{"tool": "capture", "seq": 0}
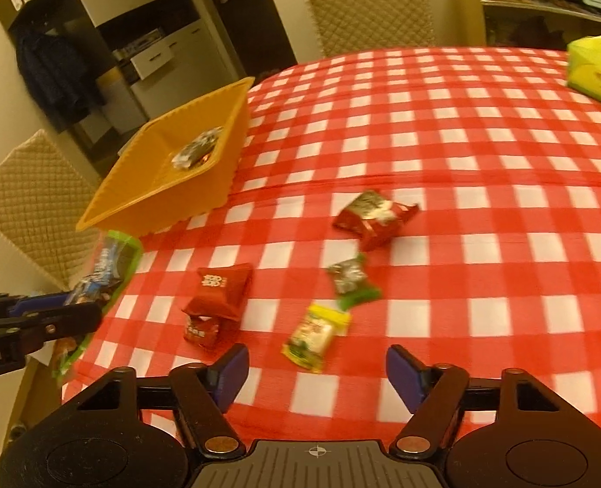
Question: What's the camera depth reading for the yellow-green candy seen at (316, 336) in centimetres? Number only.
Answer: 20.8

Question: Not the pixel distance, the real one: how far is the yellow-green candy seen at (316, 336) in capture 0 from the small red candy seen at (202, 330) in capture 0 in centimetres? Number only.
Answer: 9.0

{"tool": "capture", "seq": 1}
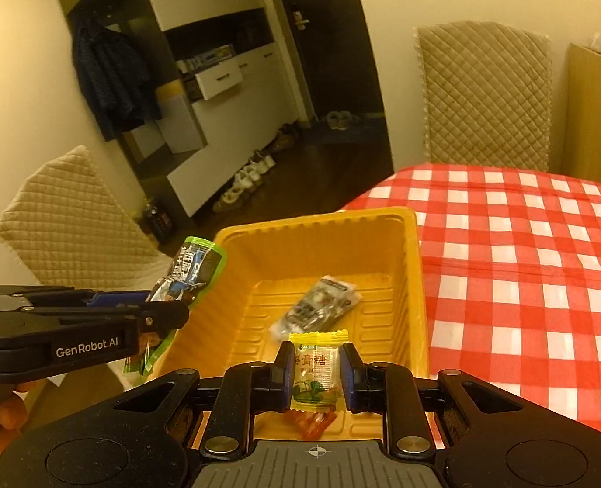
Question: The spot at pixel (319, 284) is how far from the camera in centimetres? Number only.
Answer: 32.9

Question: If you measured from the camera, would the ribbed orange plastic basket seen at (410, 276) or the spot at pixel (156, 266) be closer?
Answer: ribbed orange plastic basket seen at (410, 276)

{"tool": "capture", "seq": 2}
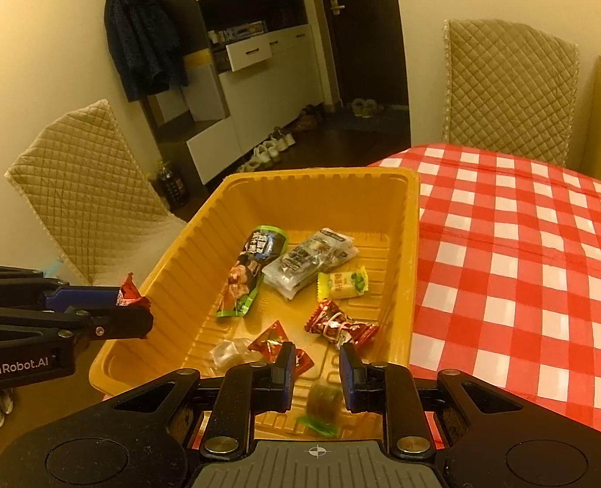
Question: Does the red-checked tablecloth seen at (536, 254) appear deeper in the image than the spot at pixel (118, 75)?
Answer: nope

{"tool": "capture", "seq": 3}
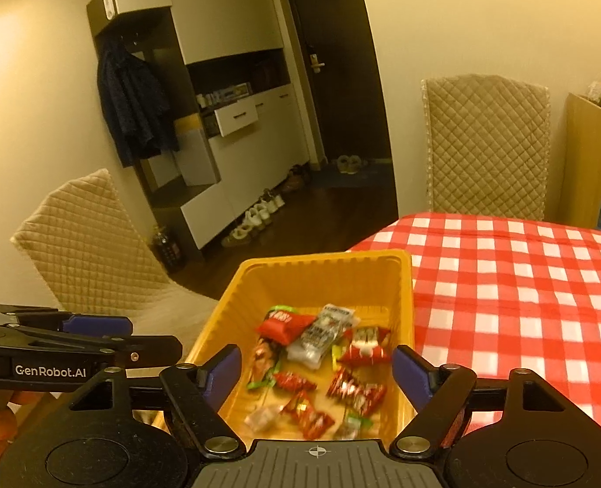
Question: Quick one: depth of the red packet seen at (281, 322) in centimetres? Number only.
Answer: 34.7

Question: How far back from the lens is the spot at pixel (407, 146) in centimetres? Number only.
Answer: 127.4

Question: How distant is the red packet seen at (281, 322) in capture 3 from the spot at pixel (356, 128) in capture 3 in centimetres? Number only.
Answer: 295.4

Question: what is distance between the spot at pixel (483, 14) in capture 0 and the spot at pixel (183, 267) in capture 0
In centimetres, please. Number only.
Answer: 103.1

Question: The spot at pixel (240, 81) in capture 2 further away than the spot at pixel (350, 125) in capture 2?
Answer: nope

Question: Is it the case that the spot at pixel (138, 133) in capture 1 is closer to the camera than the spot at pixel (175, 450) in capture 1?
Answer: nope

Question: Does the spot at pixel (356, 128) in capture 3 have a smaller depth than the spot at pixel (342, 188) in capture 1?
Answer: nope

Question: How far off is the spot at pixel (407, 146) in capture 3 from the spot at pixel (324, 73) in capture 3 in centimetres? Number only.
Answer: 200.5

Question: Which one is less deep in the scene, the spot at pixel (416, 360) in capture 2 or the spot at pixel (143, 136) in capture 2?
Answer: spot at pixel (416, 360) in capture 2

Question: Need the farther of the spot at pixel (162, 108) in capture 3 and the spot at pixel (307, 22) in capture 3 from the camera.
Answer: spot at pixel (307, 22) in capture 3

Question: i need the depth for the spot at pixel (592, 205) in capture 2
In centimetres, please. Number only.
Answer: 30.7

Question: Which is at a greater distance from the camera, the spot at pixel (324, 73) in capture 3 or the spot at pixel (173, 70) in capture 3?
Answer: spot at pixel (324, 73) in capture 3

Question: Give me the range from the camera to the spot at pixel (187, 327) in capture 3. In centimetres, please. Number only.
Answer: 96.7

